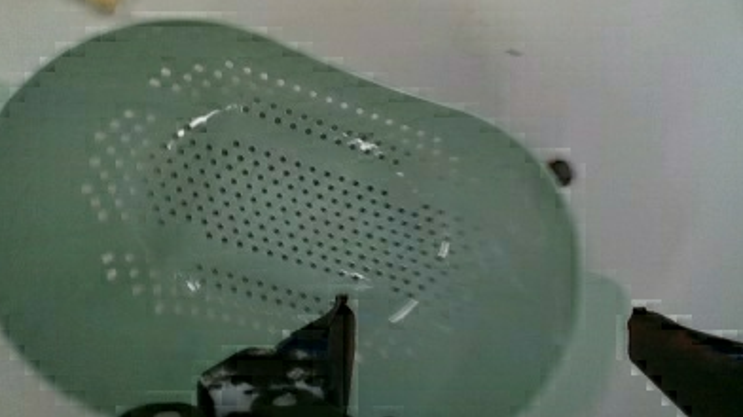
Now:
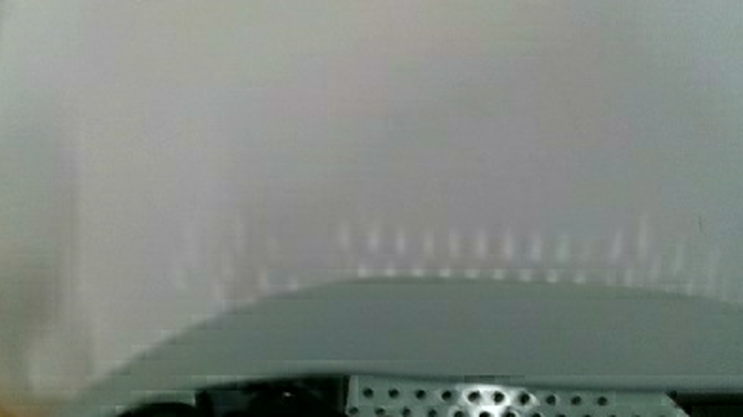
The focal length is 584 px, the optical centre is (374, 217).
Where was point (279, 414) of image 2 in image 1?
on the gripper
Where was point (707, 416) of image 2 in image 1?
on the gripper
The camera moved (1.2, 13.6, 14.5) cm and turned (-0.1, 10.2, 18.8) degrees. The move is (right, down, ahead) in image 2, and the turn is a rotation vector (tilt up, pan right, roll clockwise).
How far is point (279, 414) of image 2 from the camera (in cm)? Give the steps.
Same point in image 1: it moves with the camera, so can't triangulate
Depth by eye ≈ 9.8 cm
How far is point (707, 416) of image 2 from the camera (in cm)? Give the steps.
Same point in image 1: it moves with the camera, so can't triangulate
Depth by eye ≈ 13.5 cm
